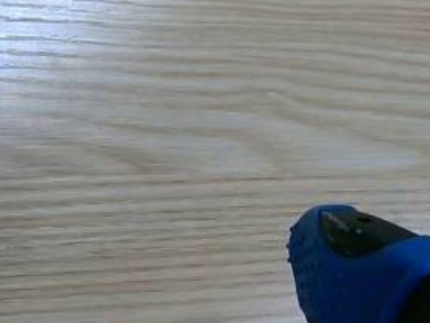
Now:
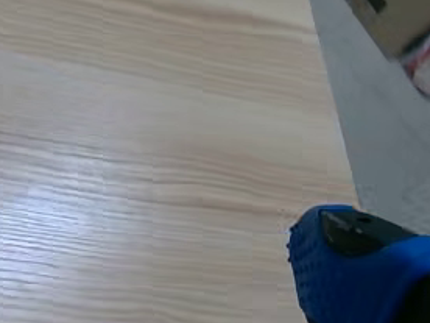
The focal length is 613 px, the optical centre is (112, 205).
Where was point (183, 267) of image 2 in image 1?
[312, 15]
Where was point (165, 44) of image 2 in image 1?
out of view
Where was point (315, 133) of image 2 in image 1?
out of view
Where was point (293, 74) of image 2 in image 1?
out of view
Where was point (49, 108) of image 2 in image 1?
out of view
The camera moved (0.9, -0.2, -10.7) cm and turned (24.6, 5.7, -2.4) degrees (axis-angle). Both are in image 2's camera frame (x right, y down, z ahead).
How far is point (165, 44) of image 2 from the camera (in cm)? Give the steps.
In image 1: out of view, so can't triangulate
Depth ≈ 38.9 cm
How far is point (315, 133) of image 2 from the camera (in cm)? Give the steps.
In image 1: out of view, so can't triangulate
Depth ≈ 39.8 cm
